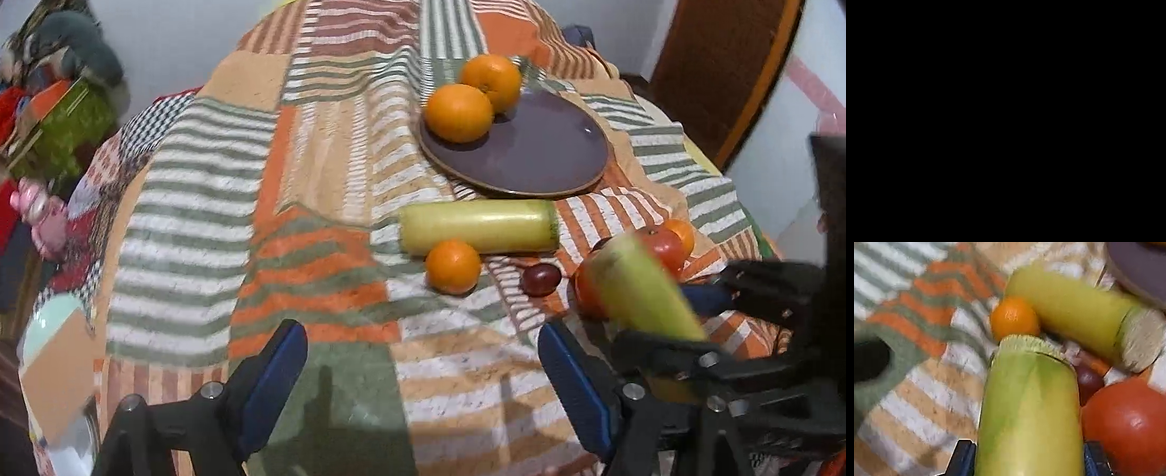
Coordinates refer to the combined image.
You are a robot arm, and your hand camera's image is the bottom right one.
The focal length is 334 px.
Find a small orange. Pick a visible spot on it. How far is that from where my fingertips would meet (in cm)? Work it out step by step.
Where the fingertips would meet: pixel (1027, 462), depth ≈ 12.9 cm
Small orange: pixel (1015, 318), depth ≈ 19.7 cm
Forward = object depth - fingertip depth = 19.7 - 12.9 = 6.8 cm
Right of the fingertips ≈ -0.7 cm
Down from the fingertips ≈ -6.7 cm
Total distance = sqrt(forward^2 + right^2 + down^2) = sqrt(6.8^2 + (-0.7)^2 + (-6.7)^2) = 9.6 cm
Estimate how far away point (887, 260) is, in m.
0.332
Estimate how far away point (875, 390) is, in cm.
20.2
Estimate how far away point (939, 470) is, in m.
0.159
